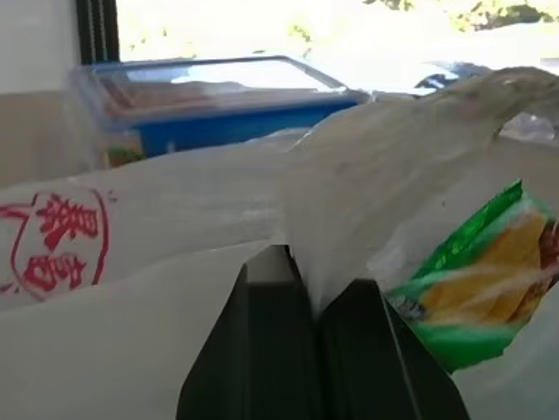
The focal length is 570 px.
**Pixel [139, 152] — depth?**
I'd estimate 0.379m.

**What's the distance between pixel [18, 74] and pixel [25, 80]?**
Straight line: 0.011m.

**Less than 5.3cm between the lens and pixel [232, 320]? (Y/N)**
N

